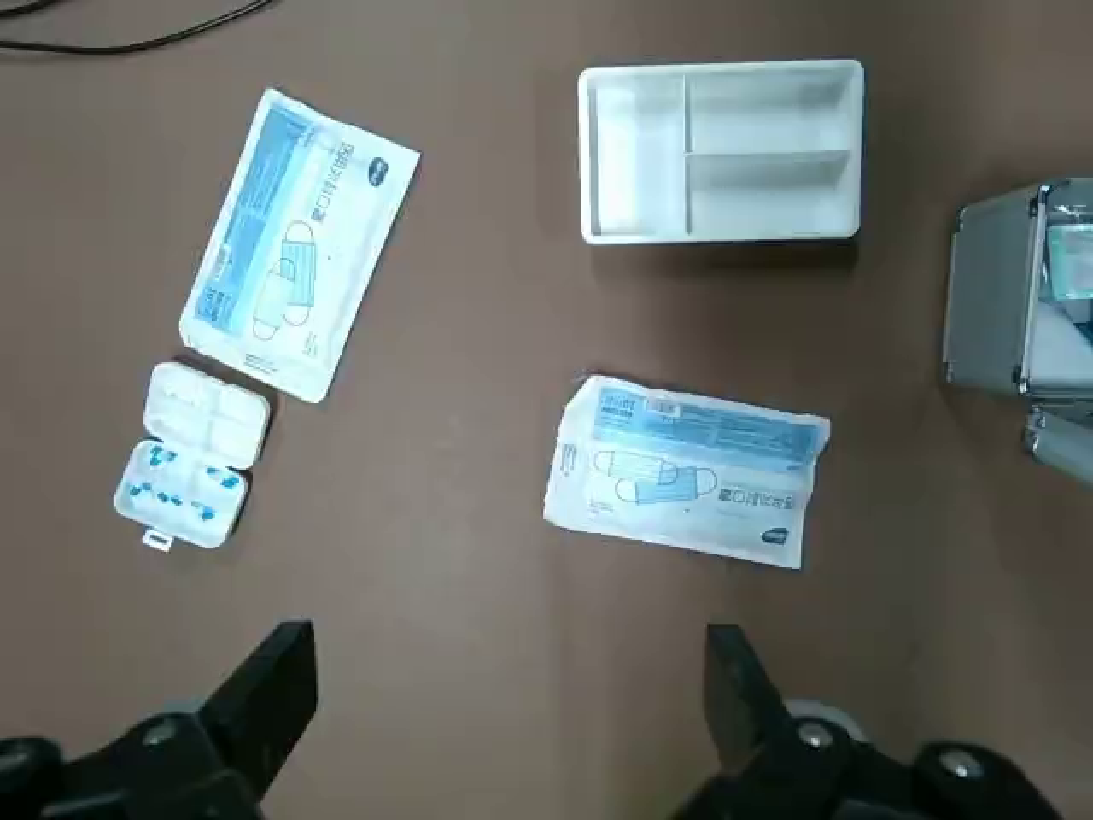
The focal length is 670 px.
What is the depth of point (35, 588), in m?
0.653
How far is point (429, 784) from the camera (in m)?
0.669
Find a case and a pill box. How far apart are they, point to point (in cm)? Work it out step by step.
Case: at (1018, 342), depth ≈ 49.2 cm
Pill box: at (183, 486), depth ≈ 62.1 cm
Difference in the image plane ≈ 70.7 cm
Depth difference = 62.1 - 49.2 = 12.9 cm
Total distance = √(difference in the image plane² + depth difference²) = √(70.7² + 12.9²) = 71.9 cm
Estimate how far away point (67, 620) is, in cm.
65.6
